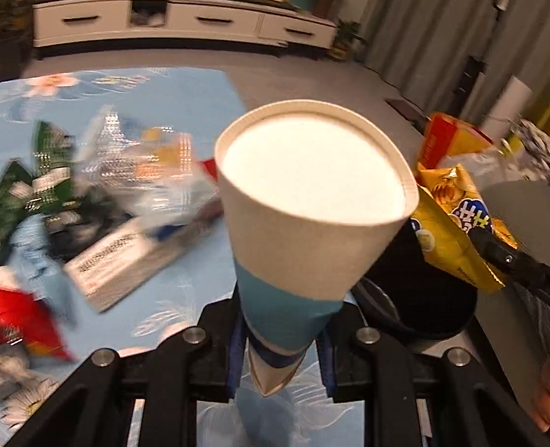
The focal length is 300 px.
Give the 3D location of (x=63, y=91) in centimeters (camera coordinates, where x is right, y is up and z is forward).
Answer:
(-37.3, 22.3, 39.4)

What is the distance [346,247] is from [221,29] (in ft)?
6.581

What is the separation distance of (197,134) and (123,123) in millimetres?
154

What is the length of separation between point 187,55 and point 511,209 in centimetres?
182.7

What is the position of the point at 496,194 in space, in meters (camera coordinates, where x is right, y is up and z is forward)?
(0.609, 0.069, 0.663)

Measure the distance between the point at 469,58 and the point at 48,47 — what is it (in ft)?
8.321

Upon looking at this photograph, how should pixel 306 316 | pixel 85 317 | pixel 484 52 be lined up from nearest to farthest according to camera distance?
1. pixel 306 316
2. pixel 85 317
3. pixel 484 52

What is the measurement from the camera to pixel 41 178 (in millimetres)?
234

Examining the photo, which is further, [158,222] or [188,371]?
[158,222]

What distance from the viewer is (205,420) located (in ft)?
0.624

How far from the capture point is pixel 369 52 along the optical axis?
235.3 centimetres

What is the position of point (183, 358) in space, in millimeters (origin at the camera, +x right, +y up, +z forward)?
(-24, -35, 70)

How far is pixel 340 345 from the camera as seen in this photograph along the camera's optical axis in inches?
3.12

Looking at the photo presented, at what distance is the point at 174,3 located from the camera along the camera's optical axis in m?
1.359

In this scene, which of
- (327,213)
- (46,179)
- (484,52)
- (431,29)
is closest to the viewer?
(327,213)

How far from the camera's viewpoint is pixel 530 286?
122 mm

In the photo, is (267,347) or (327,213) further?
(267,347)

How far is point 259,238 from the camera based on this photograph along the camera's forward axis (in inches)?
2.33

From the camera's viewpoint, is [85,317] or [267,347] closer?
[267,347]

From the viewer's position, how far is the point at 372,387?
6.4 centimetres

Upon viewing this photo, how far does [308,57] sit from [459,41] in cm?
118.5

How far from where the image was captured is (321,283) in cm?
6.3

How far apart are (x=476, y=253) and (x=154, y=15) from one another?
1973 millimetres
